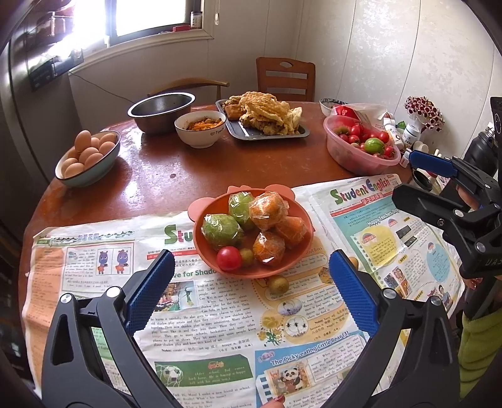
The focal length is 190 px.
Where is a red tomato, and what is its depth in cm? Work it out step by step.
Location: (229, 260)
Opposite edges: (216, 258), (241, 258)
Size in the image = 241 − 216 = 25 px
Real size ≈ 2.7 cm
Depth = focal length × real size ÷ size in the image = 190 × 2.7 ÷ 25 = 20.5 cm
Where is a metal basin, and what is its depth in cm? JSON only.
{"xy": [150, 111], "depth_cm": 46.4}
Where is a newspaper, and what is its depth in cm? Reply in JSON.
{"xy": [223, 342], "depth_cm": 16.5}
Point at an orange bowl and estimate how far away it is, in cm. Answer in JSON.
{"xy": [201, 207], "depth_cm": 25.7}
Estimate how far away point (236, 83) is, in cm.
110.4
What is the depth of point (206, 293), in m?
0.201
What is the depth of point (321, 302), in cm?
20.1
